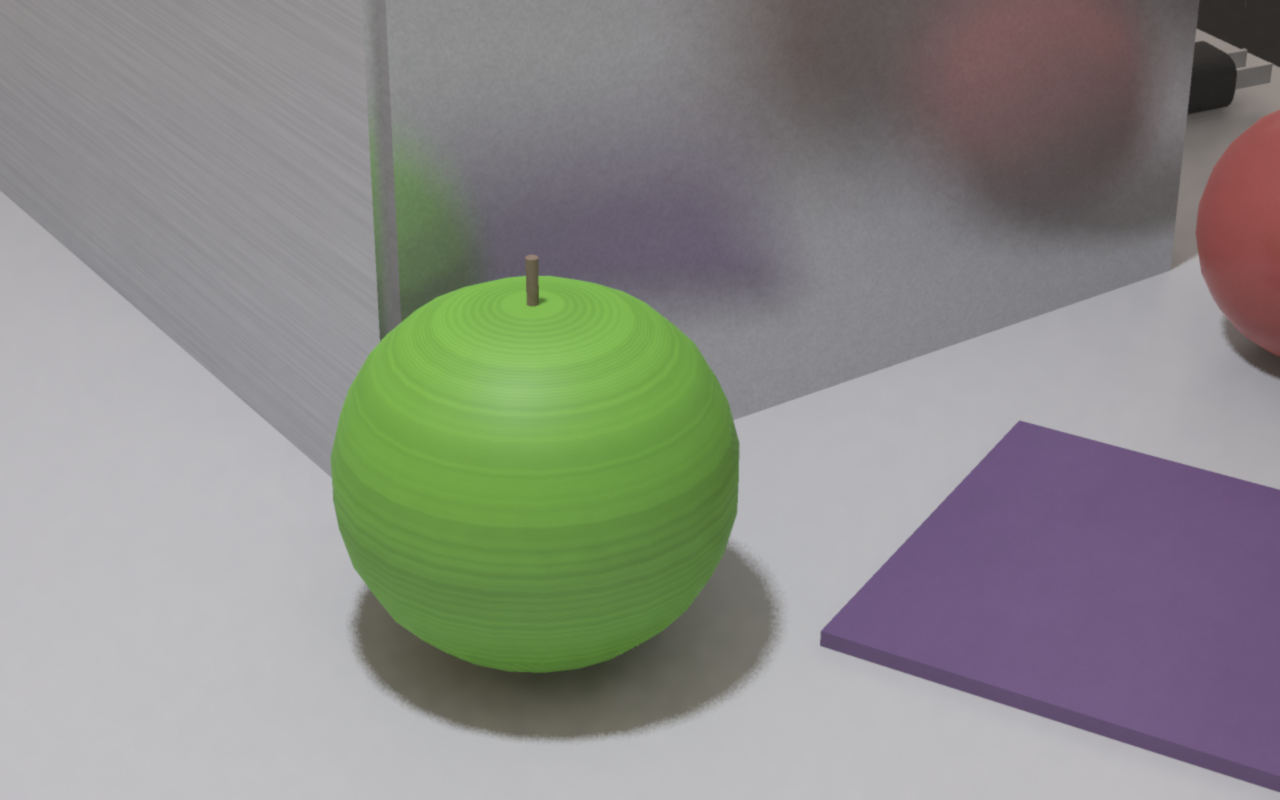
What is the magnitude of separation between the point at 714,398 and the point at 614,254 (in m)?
0.079

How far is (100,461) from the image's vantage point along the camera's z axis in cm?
62.1

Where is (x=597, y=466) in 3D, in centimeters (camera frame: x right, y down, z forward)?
(-0.8, 1.3, 50.1)

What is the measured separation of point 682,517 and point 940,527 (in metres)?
0.096

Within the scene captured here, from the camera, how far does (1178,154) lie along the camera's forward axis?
0.693 meters

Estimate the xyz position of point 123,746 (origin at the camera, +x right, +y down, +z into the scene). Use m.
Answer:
(-0.102, 0.069, 0.522)

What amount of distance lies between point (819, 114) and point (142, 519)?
182 mm

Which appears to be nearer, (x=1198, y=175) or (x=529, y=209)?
(x=529, y=209)

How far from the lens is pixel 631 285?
60.2 cm

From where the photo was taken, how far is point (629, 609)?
0.514m

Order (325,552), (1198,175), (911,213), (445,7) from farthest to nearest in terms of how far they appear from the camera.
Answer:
(1198,175), (911,213), (325,552), (445,7)

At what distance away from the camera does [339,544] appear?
58.8 cm

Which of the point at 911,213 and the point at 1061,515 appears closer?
the point at 1061,515

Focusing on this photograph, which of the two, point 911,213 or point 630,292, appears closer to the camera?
point 630,292

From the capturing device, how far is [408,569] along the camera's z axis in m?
0.511

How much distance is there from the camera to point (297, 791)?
0.509 metres

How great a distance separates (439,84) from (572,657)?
0.123 m

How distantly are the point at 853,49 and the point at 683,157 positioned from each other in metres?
0.051

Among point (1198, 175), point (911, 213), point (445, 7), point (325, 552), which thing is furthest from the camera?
point (1198, 175)

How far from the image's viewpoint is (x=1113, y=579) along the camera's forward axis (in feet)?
1.866

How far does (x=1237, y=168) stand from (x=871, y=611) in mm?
162

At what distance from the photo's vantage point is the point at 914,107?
0.631m

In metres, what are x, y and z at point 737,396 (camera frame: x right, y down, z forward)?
(0.024, -0.001, 0.636)
